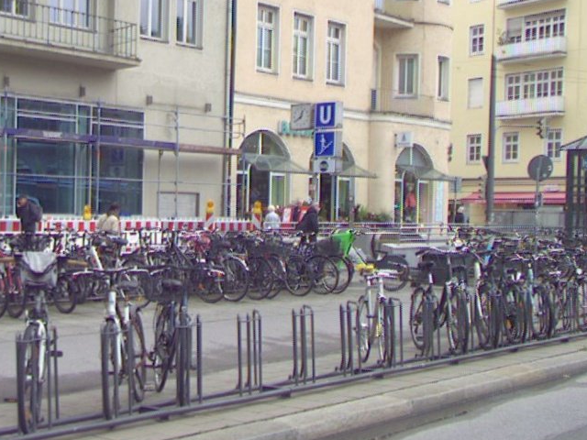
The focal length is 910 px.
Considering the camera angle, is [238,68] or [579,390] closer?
[579,390]

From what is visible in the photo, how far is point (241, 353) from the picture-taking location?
31.9ft

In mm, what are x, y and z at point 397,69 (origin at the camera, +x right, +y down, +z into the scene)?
(3989, -5896, 38795)

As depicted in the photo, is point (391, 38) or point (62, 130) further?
point (391, 38)

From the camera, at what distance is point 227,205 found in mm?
29513

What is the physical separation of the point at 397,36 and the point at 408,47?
629 millimetres

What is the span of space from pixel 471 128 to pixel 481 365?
5740cm

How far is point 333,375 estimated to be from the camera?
8.56 meters

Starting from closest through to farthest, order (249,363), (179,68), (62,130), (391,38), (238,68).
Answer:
(249,363) → (62,130) → (179,68) → (238,68) → (391,38)

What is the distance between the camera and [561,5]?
60742mm

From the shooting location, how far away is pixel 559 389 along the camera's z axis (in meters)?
8.85

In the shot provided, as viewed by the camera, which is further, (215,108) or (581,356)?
(215,108)

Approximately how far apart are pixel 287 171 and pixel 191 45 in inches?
248

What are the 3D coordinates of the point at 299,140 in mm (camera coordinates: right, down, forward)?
(81, -2687, 32755)

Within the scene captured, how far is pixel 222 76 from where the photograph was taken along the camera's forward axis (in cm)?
2954

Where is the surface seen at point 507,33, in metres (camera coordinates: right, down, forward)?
(13.25, -11.52, 62.90)

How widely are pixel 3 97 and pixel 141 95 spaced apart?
16.5ft

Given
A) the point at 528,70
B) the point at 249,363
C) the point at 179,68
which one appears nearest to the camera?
the point at 249,363

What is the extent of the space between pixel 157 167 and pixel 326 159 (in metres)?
5.03

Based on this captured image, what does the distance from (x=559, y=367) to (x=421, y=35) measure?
99.3 ft

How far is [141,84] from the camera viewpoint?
26659 mm

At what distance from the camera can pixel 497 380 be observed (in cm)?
880

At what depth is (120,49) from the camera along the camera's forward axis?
2596 centimetres
